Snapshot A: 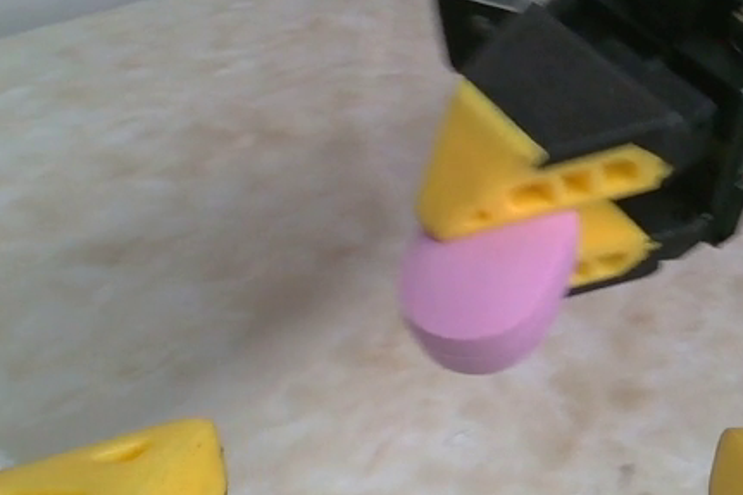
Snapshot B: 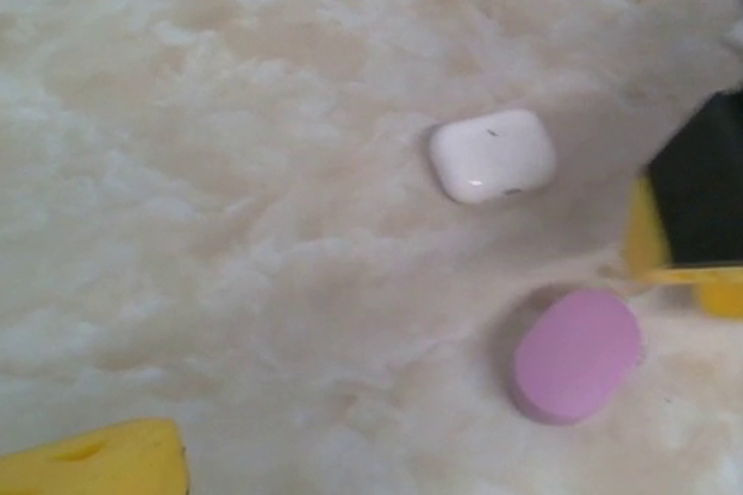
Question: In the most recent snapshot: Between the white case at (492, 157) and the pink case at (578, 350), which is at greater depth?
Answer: My answer is the white case.

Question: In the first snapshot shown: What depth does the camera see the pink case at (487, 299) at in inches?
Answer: That's 6.7 inches.

